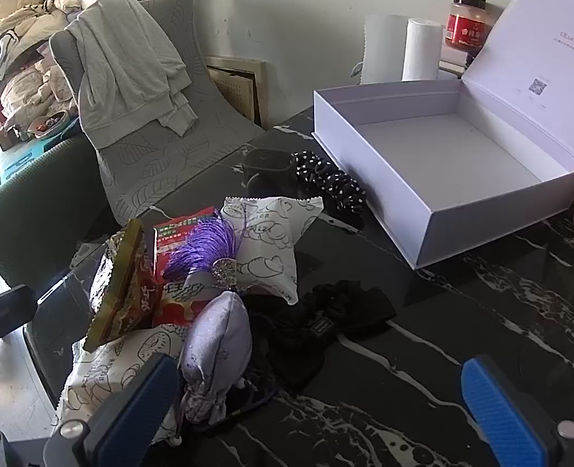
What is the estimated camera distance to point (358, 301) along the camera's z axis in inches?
8.68

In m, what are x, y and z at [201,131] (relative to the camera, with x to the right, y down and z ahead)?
(-0.250, -0.294, 0.930)

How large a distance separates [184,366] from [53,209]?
93.1cm

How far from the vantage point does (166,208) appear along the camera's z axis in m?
0.334

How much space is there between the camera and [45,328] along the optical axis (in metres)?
0.243

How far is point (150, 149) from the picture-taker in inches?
33.58

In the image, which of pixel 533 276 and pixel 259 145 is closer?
pixel 533 276

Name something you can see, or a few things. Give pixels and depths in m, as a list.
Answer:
- open box (444, 161): 0.345 m
- lavender pouch (217, 338): 0.163 m

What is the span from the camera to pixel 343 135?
31.9cm

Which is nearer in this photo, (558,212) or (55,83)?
(558,212)

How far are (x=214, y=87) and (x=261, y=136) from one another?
663 mm

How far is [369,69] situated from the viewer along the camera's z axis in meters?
0.467

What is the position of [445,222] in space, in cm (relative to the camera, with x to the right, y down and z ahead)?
(11.1, -0.9, 22.2)

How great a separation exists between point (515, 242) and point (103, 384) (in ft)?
1.104

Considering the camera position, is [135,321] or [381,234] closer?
[135,321]

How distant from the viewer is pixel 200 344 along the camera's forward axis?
0.547 feet

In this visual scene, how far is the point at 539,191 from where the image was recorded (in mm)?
236

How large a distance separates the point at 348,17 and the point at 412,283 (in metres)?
0.686
